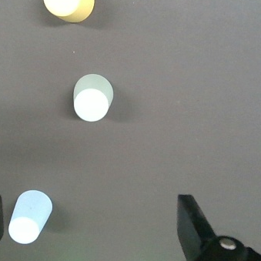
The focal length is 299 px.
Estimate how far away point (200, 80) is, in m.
0.561
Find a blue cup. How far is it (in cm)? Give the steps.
Pixel: (30, 217)
Edge pixels: (19, 242), (40, 191)
Apparent size = sqrt((40 - 19)**2 + (242 - 191)**2) = 55 px
True size ~ 10.6 cm
Depth = focal length * true size / apparent size = 299 * 10.6 / 55 = 57.6 cm
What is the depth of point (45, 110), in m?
0.578
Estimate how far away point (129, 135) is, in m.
0.588
